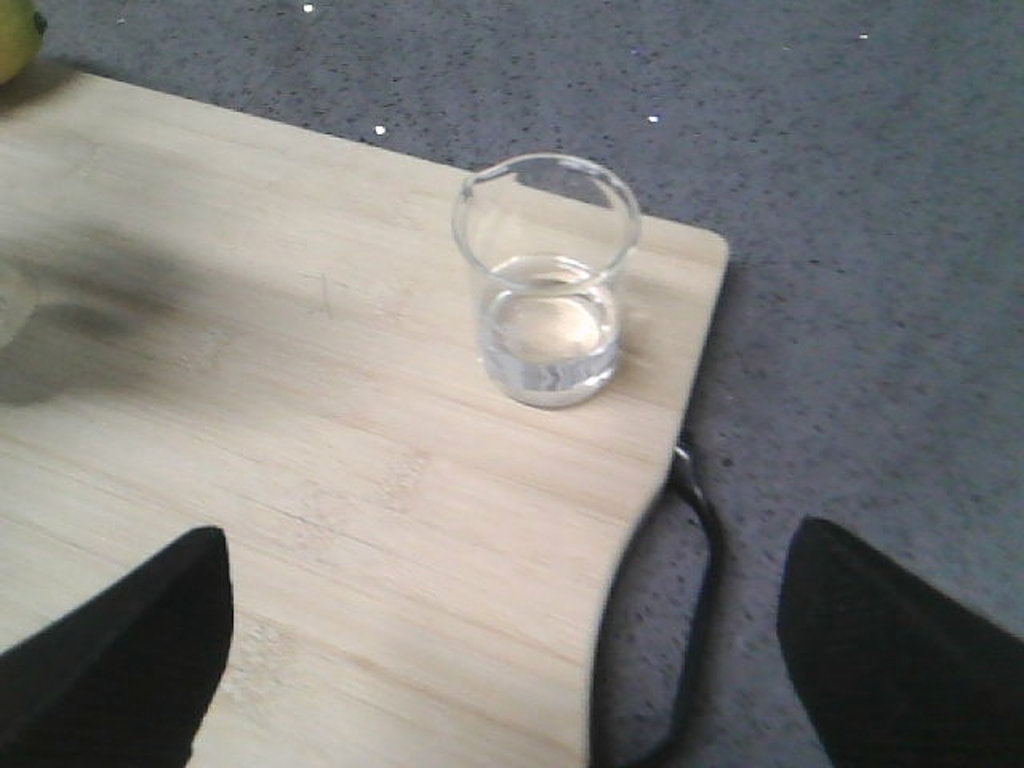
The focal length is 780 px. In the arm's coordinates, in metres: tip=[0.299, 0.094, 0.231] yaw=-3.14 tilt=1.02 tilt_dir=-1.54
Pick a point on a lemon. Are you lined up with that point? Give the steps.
Lemon: at (23, 24)
Where the gripper would land if lowered vertically: (541, 727)
Offset right in the image ≈ -0.196 m
Offset up in the image ≈ 0.261 m
Image right, in the arm's axes = (cos(yaw), sin(yaw)) = (cos(-3.14), sin(-3.14)) = (-1.000, -0.002)
Image up, in the arm's axes = (-sin(yaw), cos(yaw)) = (0.002, -1.000)
Move = offset right * image right + offset up * image up = -0.196 * (-1.000, -0.002) + 0.261 * (0.002, -1.000) = (0.197, -0.261) m
Goal = tip + move = (0.299, 0.094) + (0.197, -0.261) = (0.496, -0.167) m
Distance to move = sqrt(0.197^2 + (-0.261)^2) = 0.327 m
Lined up (within 0.02 m)? 0.327 >= 0.02, so no
